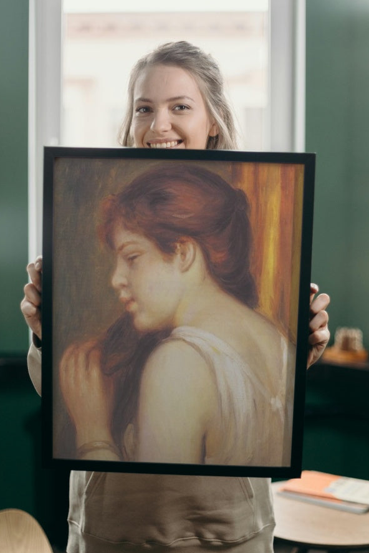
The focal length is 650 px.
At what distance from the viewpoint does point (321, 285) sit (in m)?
2.57

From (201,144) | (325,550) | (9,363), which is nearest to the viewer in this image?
(201,144)

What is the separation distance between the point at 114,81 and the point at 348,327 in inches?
53.7

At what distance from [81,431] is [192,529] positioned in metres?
0.25

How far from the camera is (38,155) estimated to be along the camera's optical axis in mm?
2553

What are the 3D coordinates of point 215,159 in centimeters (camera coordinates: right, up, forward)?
(4, 17, 92)

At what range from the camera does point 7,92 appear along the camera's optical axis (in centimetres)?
247

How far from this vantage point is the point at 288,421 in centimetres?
94

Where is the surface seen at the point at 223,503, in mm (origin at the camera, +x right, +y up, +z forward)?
(63, -364, 1040)

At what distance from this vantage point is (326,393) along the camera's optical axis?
2.54 metres

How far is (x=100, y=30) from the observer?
2.56 meters

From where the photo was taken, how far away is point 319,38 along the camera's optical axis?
250 cm

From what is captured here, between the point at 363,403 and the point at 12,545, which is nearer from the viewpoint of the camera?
the point at 12,545

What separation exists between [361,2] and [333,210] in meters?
0.80

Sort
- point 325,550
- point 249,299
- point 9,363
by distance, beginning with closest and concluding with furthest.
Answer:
point 249,299, point 325,550, point 9,363

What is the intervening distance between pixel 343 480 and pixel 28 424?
3.86ft

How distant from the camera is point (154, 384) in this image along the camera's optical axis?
949 mm

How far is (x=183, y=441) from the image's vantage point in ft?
3.10

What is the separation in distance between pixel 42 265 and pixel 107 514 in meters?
0.42

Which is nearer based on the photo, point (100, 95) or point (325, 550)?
point (325, 550)

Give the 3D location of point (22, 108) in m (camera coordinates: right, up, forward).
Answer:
(-0.62, 0.64, 2.47)

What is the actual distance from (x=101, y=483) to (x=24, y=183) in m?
1.66

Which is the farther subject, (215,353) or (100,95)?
(100,95)
